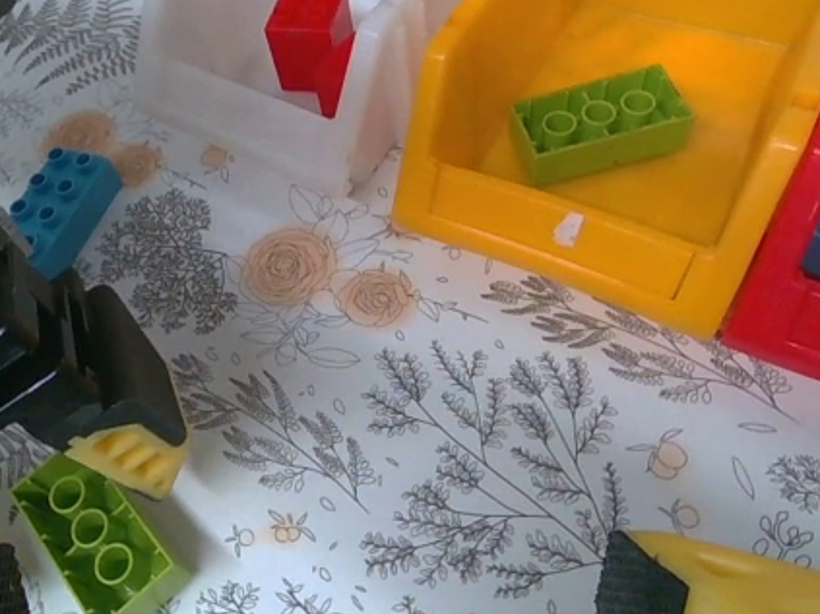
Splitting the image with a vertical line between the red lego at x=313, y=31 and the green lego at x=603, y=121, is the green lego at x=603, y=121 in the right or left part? right
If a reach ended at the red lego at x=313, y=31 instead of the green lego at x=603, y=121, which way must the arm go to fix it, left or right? right
